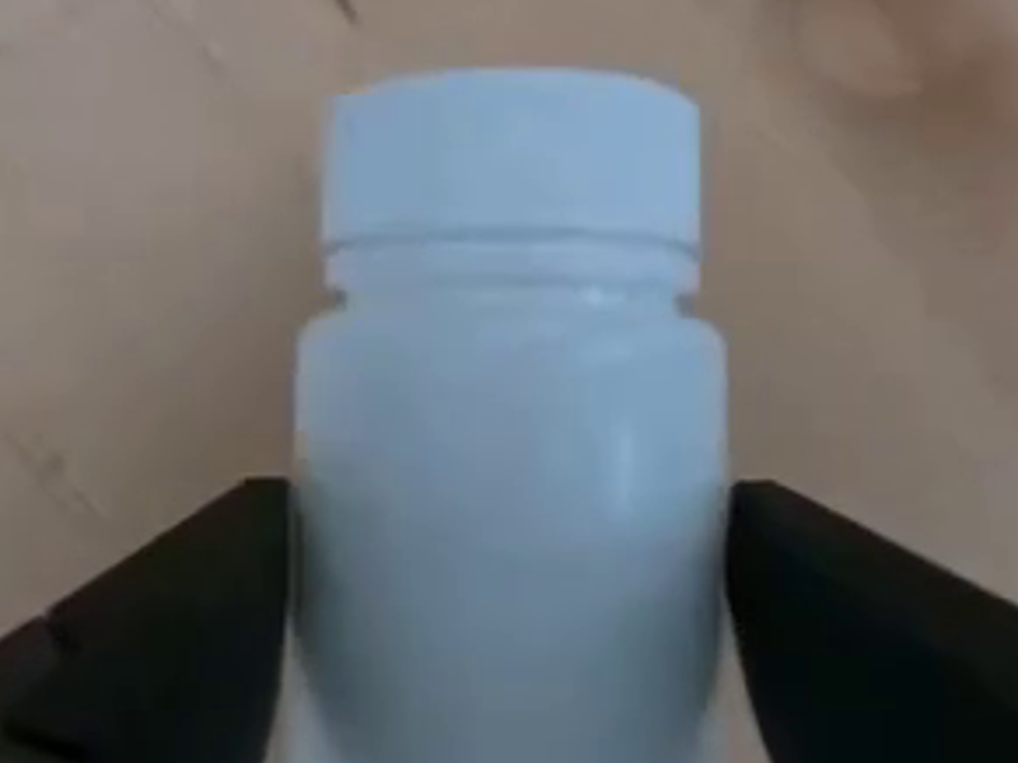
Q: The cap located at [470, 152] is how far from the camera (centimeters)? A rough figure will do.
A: 9 centimeters
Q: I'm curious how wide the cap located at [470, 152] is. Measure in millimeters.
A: 13 millimeters
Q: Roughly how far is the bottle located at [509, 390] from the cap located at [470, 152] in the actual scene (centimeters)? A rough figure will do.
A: 2 centimeters
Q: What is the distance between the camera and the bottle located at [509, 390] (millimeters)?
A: 92 millimeters
